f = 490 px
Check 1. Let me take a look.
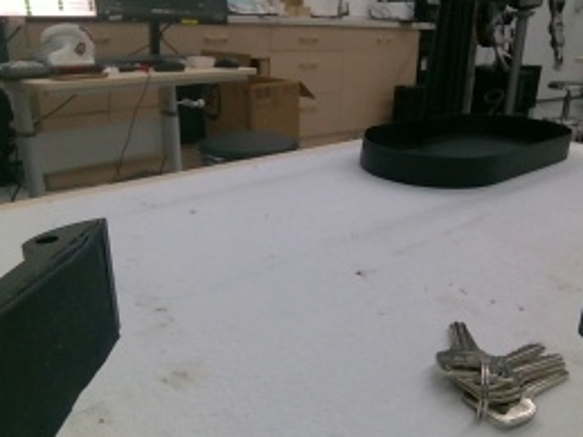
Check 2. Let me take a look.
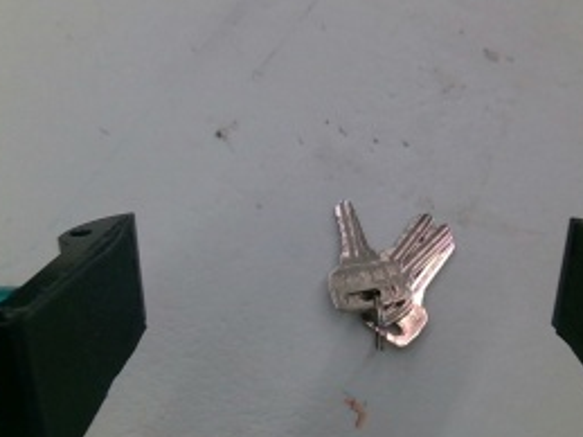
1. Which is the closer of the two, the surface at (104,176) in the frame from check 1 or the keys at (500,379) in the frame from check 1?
the keys at (500,379) in the frame from check 1
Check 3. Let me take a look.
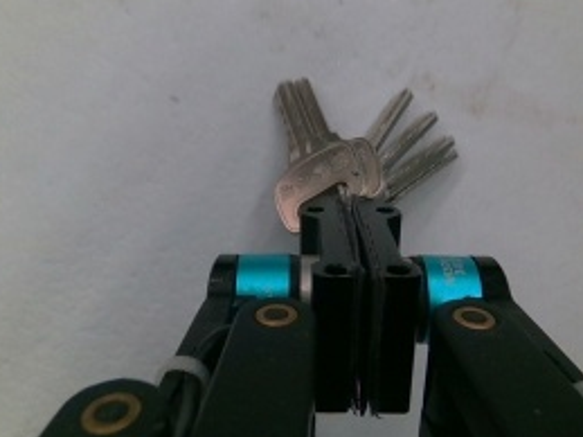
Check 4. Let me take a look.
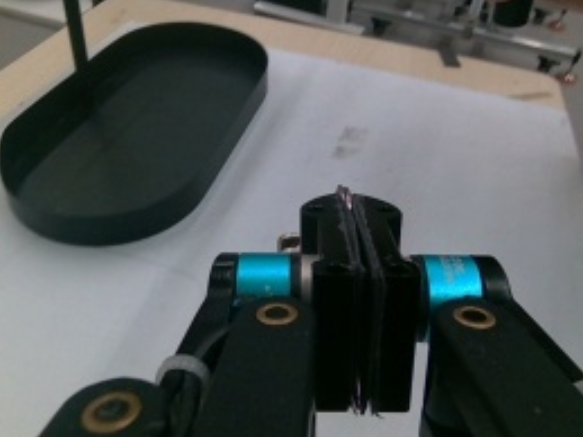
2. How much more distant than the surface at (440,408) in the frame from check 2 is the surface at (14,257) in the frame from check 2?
0.03m
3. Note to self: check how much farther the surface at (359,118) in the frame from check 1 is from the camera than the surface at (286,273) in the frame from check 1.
2.93m
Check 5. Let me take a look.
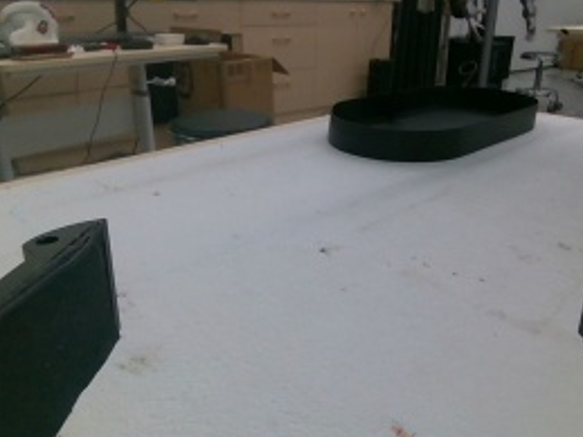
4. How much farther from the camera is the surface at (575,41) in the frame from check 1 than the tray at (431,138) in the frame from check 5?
3.23m
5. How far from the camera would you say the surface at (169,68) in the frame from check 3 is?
0.15m
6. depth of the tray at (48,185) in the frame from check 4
0.37m
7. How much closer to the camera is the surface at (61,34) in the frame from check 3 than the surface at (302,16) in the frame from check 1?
2.70m
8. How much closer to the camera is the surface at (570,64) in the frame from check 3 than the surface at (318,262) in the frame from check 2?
0.06m
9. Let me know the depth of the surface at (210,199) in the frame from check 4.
0.37m
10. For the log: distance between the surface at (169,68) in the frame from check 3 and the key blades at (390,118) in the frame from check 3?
0.07m
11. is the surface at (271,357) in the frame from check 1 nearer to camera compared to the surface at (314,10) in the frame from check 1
yes
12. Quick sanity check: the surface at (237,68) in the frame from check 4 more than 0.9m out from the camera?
no
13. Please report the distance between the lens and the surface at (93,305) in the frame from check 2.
0.08m
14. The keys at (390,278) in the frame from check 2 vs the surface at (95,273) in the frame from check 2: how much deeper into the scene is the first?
0.12m
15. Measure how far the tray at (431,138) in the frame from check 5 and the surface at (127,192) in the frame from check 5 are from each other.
0.27m
